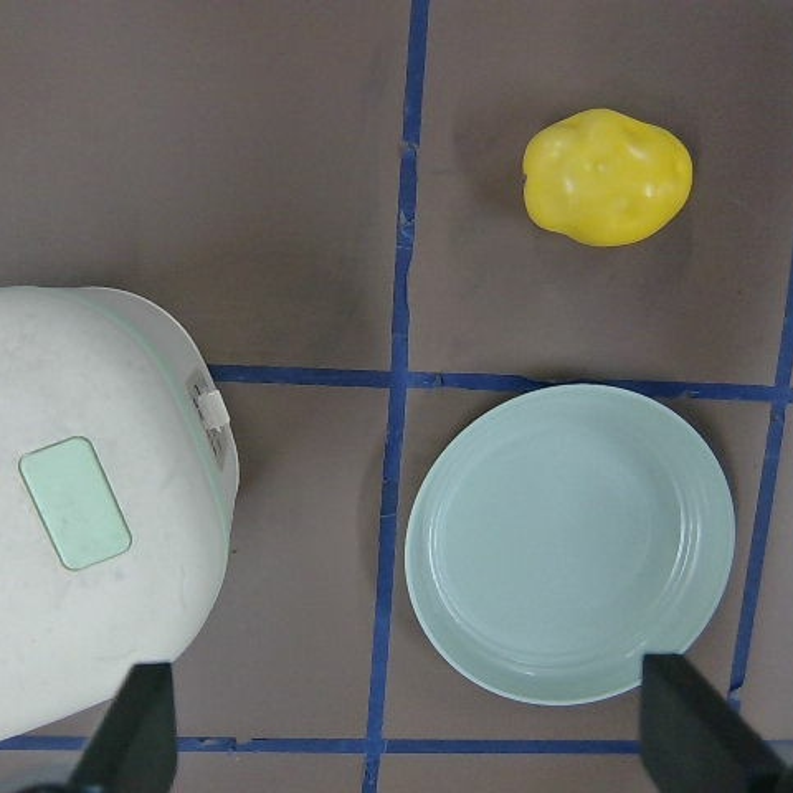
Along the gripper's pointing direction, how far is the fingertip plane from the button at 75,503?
Still 10.9 cm.
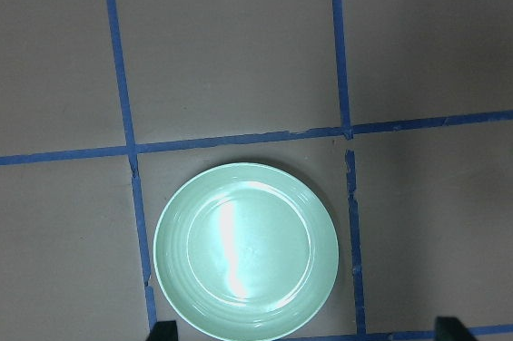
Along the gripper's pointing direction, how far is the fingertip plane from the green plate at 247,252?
Still 31.5 cm.
